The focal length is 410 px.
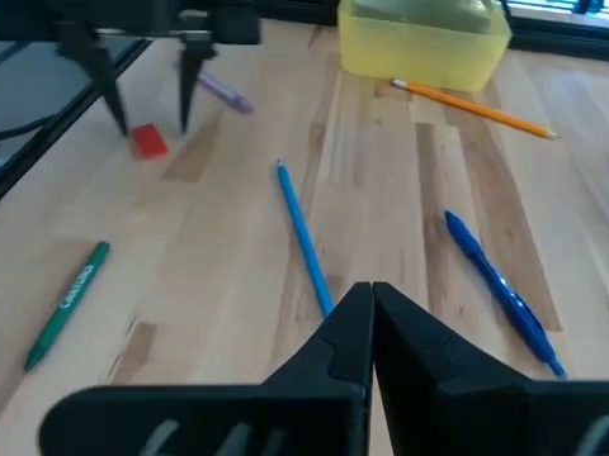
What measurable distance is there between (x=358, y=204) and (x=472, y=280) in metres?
0.104

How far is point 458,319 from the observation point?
0.836ft

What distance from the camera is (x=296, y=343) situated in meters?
0.242

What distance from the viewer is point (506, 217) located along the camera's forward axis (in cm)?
31.9

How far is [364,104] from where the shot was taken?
0.428m

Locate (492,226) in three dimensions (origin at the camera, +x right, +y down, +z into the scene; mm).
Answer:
(149, -2, 312)

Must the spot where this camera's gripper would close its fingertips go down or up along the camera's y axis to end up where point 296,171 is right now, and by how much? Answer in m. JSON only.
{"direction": "up", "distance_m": 0.066}

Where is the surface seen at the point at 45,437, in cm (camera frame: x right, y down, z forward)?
(-2.3, 1.9, 3.8)

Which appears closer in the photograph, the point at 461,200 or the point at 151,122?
the point at 461,200

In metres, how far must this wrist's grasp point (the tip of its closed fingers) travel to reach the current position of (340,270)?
0.173

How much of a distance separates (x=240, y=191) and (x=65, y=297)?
0.138 meters

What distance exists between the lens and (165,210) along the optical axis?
0.314 meters

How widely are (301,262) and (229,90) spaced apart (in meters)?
0.228

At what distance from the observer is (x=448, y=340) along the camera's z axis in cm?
7.1

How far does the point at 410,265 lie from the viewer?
28.4 cm

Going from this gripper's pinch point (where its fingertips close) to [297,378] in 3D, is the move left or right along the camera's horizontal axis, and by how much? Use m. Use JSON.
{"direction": "left", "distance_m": 0.020}

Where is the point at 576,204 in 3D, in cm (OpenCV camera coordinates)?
(23.3, -2.0, 33.3)

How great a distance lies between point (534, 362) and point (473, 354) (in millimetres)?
212

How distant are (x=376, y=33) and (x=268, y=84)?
0.417 feet

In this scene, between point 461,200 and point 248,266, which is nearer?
point 248,266

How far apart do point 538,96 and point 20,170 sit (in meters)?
0.520

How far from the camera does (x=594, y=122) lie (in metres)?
0.425

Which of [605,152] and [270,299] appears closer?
[270,299]

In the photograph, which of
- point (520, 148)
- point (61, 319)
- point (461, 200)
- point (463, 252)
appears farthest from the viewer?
point (520, 148)

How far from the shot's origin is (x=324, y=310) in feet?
0.839

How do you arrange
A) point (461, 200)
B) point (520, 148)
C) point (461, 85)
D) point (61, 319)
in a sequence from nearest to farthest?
1. point (61, 319)
2. point (461, 200)
3. point (520, 148)
4. point (461, 85)

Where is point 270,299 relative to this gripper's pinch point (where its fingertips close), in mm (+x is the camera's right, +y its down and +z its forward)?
(-40, 27, 155)
